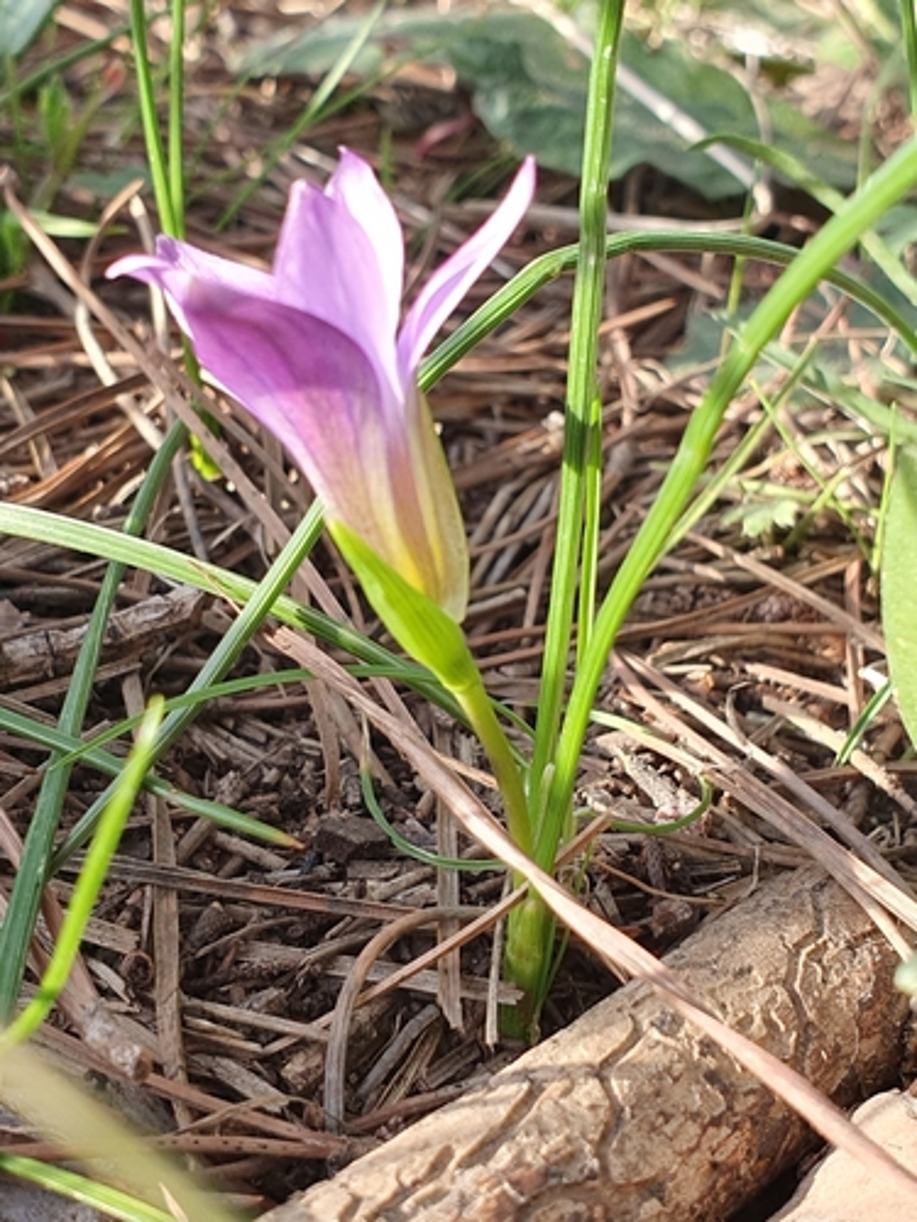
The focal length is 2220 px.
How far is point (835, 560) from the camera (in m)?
0.201
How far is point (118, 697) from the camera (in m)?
0.182
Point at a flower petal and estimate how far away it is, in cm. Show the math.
Position in the image: (333, 426)
Endpoints: (152, 260), (465, 602)
Apparent size = sqrt((465 - 152)**2 + (602 - 260)**2) = 464 px
Physical size ~ 2.8 cm
Distance = focal length * physical size / apparent size = 2220 * 2.8 / 464 = 13.4 cm
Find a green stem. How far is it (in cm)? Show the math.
Position in the image: (497, 758)
Endpoints: (470, 656), (531, 851)
Apparent size = sqrt((531 - 470)**2 + (851 - 656)**2) = 204 px
Physical size ~ 1.3 cm
Distance = focal length * physical size / apparent size = 2220 * 1.3 / 204 = 14.1 cm
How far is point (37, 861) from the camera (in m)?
0.151
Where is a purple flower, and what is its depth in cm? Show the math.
Position in the image: (343, 360)
Endpoints: (294, 184), (451, 614)
Apparent size = sqrt((451 - 294)**2 + (614 - 184)**2) = 458 px
Physical size ~ 2.7 cm
Distance = focal length * physical size / apparent size = 2220 * 2.7 / 458 = 13.1 cm
